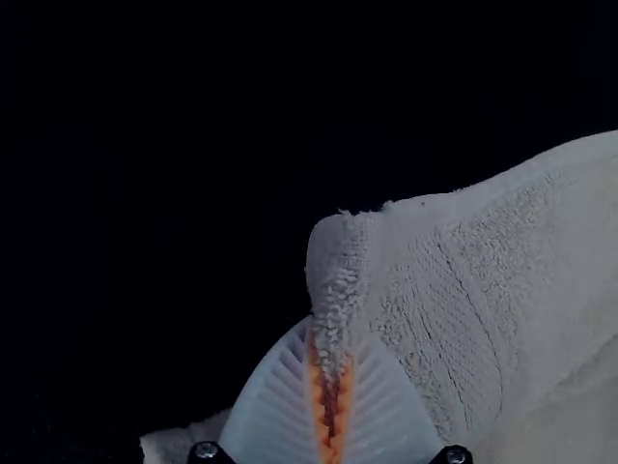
| camera-to-spot at pixel (34,429) distance (cm) | 17.3 |
